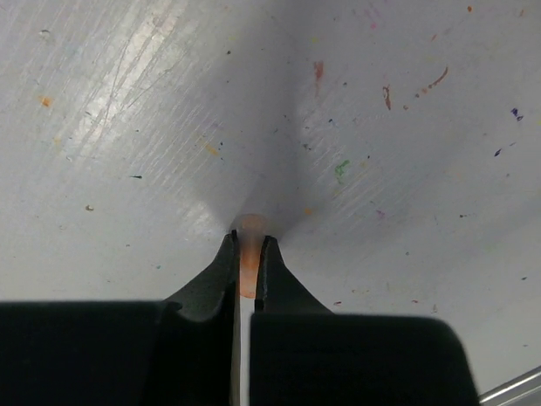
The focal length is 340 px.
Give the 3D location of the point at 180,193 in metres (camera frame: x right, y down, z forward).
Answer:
(-0.036, -0.004, 0.138)

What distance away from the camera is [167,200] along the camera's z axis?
13.9 cm

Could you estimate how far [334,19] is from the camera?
107 mm

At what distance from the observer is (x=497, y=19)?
0.110 metres

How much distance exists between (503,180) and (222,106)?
121mm

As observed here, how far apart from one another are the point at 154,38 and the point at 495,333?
0.238m

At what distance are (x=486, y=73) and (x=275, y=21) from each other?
0.252 feet

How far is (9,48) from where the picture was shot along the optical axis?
105mm

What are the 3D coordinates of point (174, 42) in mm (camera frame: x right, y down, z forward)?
(-30, -51, 108)

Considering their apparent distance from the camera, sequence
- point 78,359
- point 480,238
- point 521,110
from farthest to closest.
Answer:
point 480,238, point 521,110, point 78,359

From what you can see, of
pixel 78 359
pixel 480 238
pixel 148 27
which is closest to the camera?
pixel 78 359

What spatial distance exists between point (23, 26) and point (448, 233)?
0.595 ft

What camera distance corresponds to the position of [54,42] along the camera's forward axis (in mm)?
105

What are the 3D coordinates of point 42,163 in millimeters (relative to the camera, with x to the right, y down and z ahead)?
(-86, -15, 126)

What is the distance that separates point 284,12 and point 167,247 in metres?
0.104

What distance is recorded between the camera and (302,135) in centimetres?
12.8

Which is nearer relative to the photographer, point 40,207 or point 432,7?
point 432,7

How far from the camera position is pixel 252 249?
12.4 centimetres

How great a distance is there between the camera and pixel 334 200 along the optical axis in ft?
0.474

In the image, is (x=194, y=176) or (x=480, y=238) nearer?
(x=194, y=176)

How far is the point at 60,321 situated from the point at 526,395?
326mm

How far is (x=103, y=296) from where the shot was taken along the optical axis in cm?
16.6

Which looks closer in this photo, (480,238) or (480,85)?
(480,85)
